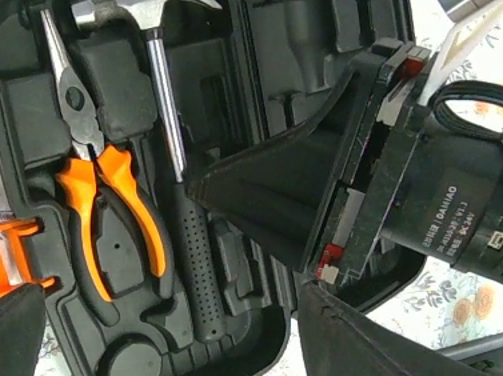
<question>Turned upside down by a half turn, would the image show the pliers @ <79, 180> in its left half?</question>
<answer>no</answer>
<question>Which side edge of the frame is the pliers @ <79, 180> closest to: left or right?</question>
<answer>left</answer>
